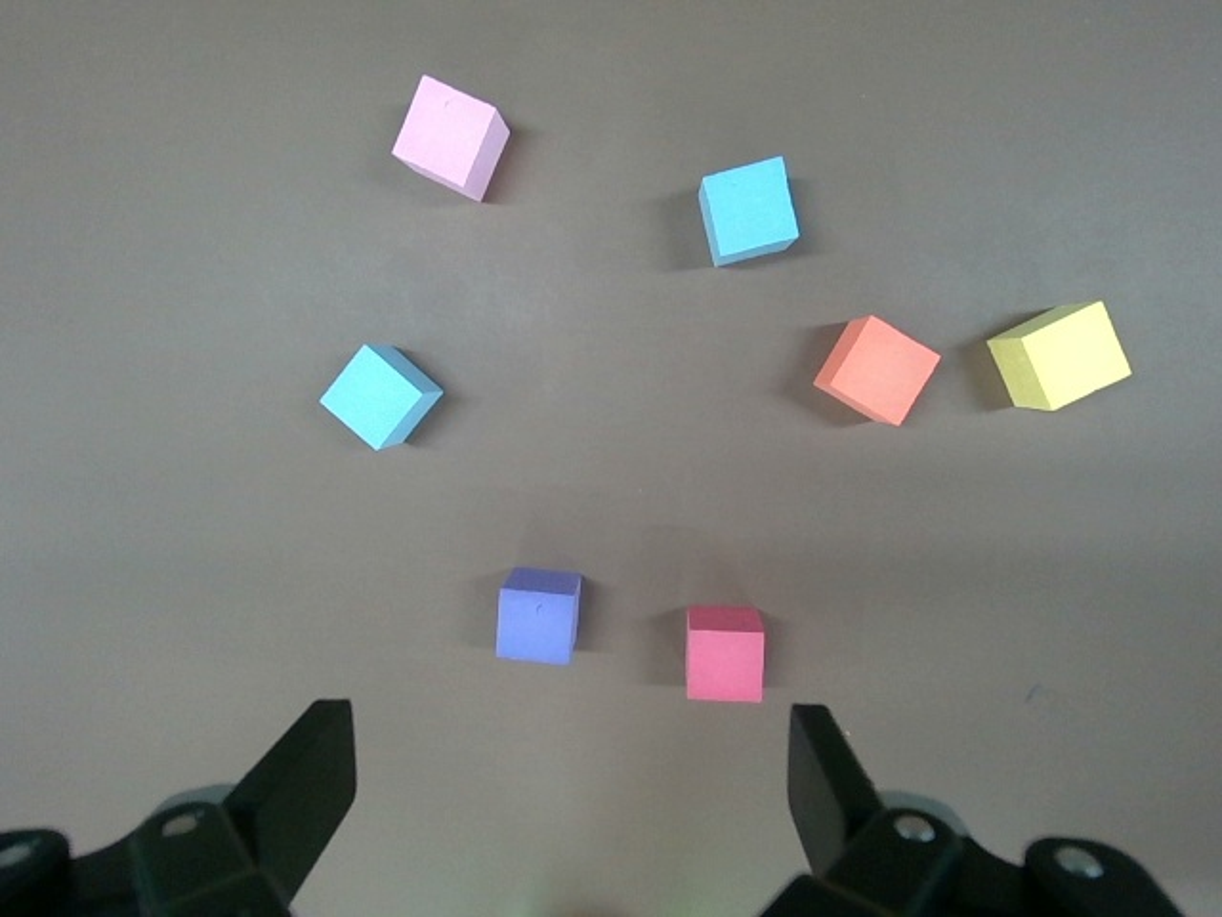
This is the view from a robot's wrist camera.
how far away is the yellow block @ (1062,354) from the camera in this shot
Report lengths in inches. Estimated at 21.4in.
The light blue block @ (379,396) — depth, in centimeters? 57.9cm from the camera.
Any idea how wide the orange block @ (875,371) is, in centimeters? It measures about 7.0cm.
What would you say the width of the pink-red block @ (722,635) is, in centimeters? Looks like 6.1cm.
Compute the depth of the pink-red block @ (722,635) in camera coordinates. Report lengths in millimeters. Depth: 589mm.
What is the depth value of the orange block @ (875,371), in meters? 0.556m, roughly.
